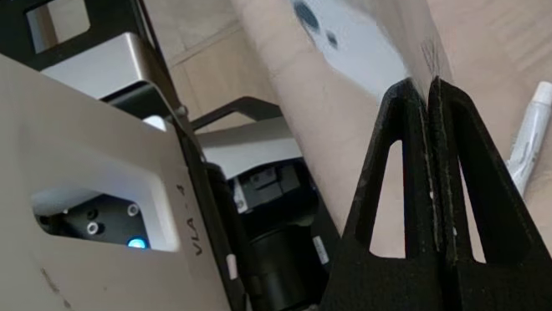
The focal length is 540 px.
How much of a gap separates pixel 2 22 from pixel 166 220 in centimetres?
29.6

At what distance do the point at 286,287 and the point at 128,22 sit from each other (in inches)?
20.28

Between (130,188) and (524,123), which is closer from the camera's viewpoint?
(524,123)

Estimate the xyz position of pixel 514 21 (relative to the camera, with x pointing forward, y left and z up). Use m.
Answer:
(0.285, -0.136, 0.077)

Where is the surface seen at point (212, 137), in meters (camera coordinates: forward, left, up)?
(0.964, 0.106, 0.033)

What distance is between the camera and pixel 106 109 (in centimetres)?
40.2

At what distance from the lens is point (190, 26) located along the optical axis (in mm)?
1358

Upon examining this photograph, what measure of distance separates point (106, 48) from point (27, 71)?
0.19 metres

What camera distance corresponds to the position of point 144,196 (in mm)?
445

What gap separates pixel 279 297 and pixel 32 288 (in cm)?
64.7

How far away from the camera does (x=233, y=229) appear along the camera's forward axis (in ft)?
1.80

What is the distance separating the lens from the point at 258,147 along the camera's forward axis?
0.91 metres

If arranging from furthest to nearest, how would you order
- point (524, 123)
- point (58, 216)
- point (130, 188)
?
point (58, 216), point (130, 188), point (524, 123)

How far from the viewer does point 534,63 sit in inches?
10.84

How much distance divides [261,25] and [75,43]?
25.7 cm

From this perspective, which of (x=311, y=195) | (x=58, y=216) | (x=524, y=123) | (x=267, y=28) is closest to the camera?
(x=524, y=123)

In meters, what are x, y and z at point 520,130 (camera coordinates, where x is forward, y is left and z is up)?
(0.266, -0.128, 0.013)

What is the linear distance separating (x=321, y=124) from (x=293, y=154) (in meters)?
0.59

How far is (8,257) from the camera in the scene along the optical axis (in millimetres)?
259

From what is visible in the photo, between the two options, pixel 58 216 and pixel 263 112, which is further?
pixel 263 112

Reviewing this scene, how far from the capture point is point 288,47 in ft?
1.10

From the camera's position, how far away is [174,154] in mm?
480

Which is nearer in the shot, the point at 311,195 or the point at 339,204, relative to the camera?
the point at 339,204
